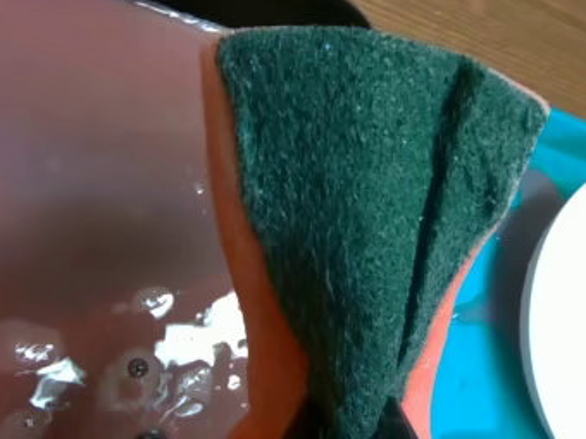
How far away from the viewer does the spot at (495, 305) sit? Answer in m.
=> Approximately 0.272 meters
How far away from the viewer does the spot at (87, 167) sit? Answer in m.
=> Approximately 0.209 meters
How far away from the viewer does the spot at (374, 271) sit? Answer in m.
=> Approximately 0.079 meters
